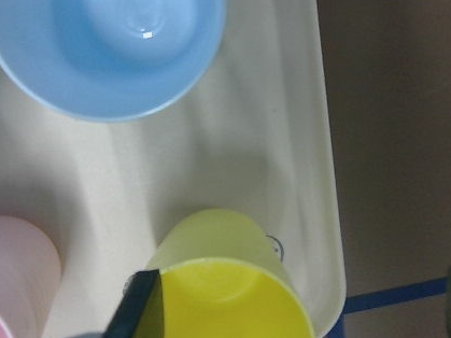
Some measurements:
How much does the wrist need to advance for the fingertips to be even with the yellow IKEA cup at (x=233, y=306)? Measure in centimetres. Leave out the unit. 8.6
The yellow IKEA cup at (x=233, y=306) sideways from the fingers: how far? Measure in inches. left: 1.1
